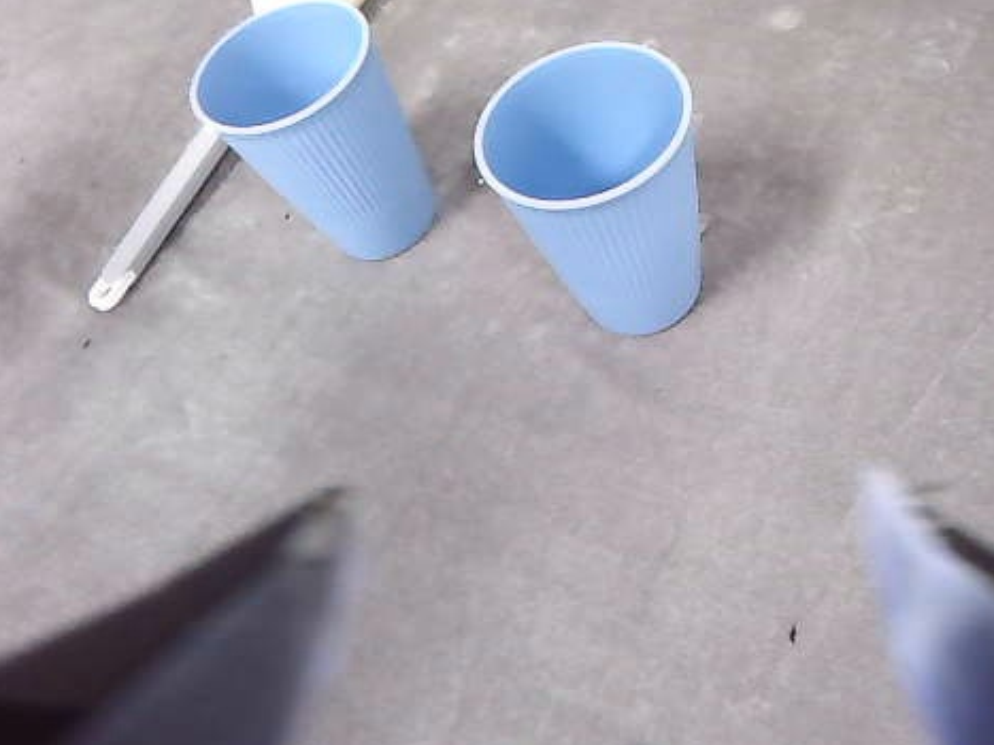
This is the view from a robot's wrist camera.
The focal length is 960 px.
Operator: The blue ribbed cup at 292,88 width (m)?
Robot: around 0.072 m
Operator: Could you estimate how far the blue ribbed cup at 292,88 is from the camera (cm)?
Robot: around 45.7 cm
